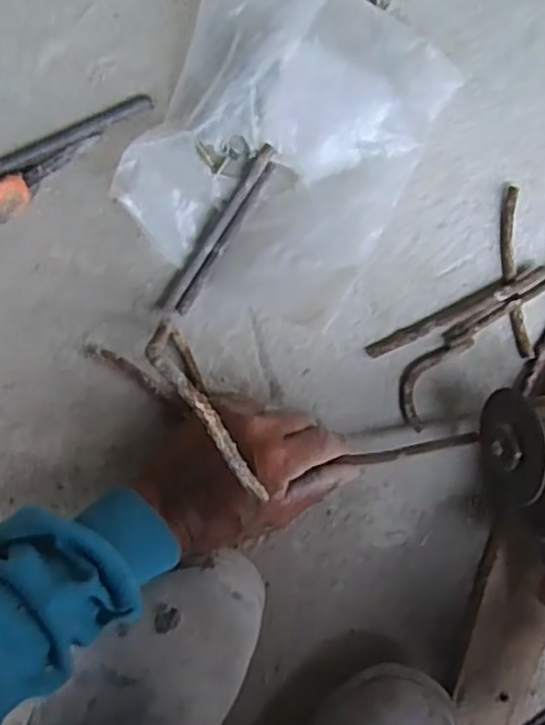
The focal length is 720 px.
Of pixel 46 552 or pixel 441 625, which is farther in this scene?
pixel 441 625

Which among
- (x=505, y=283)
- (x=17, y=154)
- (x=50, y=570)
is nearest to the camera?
(x=50, y=570)

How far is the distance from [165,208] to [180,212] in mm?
10

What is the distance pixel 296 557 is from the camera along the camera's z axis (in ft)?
1.561

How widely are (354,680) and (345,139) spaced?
1.151 feet

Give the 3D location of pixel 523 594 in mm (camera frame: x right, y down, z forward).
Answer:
(171, 159, 486)

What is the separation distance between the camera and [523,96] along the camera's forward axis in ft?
1.560

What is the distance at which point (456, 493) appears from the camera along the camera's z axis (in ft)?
1.601

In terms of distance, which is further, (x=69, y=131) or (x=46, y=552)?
(x=69, y=131)

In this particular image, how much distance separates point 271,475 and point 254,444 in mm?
20

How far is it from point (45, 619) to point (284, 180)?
28.7 centimetres

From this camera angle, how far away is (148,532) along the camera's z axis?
1.295ft

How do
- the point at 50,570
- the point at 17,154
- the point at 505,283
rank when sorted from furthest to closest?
the point at 505,283
the point at 17,154
the point at 50,570

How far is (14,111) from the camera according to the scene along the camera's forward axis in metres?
0.432

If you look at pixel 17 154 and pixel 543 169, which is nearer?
pixel 17 154

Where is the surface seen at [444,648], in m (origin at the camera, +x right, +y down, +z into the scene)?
(0.120, 0.199, 0.495)

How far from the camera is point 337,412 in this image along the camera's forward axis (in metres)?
0.473

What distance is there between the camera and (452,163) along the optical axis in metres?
0.472

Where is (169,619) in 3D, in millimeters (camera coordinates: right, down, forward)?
(-60, 150, 416)

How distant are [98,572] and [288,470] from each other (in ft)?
0.377

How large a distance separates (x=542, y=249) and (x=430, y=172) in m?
0.094

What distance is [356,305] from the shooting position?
475 millimetres

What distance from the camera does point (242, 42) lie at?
0.418m
